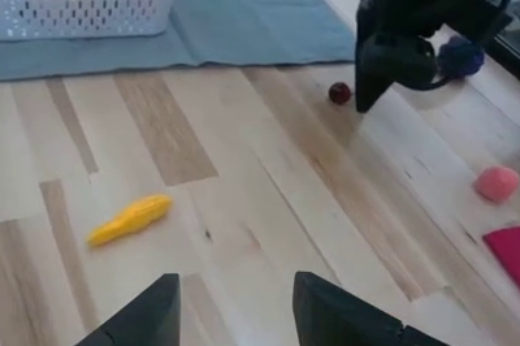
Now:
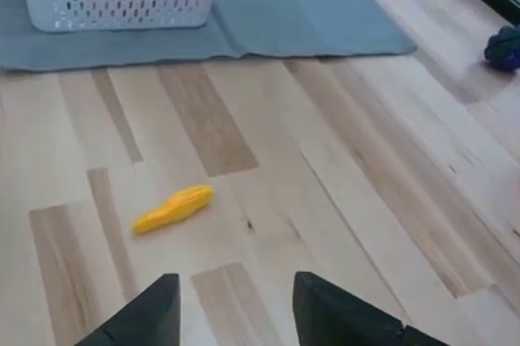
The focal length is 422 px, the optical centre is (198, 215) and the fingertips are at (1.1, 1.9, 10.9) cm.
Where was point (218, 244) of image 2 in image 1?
[176, 255]
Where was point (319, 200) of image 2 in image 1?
[277, 208]
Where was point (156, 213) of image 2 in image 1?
[112, 225]
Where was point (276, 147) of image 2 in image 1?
[235, 155]
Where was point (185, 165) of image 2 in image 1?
[142, 175]
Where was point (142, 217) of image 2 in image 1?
[98, 229]
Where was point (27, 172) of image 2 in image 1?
out of view
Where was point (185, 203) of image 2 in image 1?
[142, 213]
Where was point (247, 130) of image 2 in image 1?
[206, 139]
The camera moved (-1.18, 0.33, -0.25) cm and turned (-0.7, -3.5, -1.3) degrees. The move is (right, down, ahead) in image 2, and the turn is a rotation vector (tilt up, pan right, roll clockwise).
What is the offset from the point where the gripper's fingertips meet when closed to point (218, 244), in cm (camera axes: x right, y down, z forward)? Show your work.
In image 1: (176, 255)
Lens distortion: small
Corrected for the turn = (176, 255) rotated by (0.7, 3.5, 1.3) degrees = (201, 250)
Disparity in x = 201 − 218 = -17 px
Pixels from centre = 201 − 198 = 3 px
Depth = (focal length × move right − pixels from centre × move ahead) ÷ disparity = (422 × (-1.18) − 3 × (-0.25)) ÷ (-17) = (-497.96 − (-0.75)) ÷ (-17) = -497.21 ÷ (-17) = 29.2 cm
Right of the camera = (x − centre x) × depth ÷ focal length = (218 − 198) × 29.2 ÷ 422 = 1.4 cm
Down from the camera = (y − centre y) × depth ÷ focal length = (244 − 215) × 29.2 ÷ 422 = 2.0 cm
From the fingertips = (right, down, depth) − fingertips = (1.4, 2.0, 29.2) − (1.1, 1.9, 10.9) = (0.3, 0.1, 18.3) cm
Would closing now pinch that exact spot? no
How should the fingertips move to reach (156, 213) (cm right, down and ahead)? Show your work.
In image 1: (112, 225)
Lens distortion: small
Corrected for the turn = (112, 225) rotated by (0.7, 3.5, 1.3) degrees = (138, 218)
Disparity in x = 138 − 156 = -18 px
Pixels from centre = 138 − 198 = -60 px
Depth = (focal length × move right − pixels from centre × move ahead) ÷ disparity = (422 × (-1.18) − (-60) × (-0.25)) ÷ (-18) = (-497.96 − 15) ÷ (-18) = -512.96 ÷ (-18) = 28.5 cm
Right of the camera = (x − centre x) × depth ÷ focal length = (156 − 198) × 28.5 ÷ 422 = -2.8 cm
Down from the camera = (y − centre y) × depth ÷ focal length = (213 − 215) × 28.5 ÷ 422 = -0.1 cm
From the fingertips = (right, down, depth) − fingertips = (-2.8, -0.1, 28.5) − (1.1, 1.9, 10.9) = (-3.9, -2.0, 17.6) cm
Would closing now pinch that exact spot? no
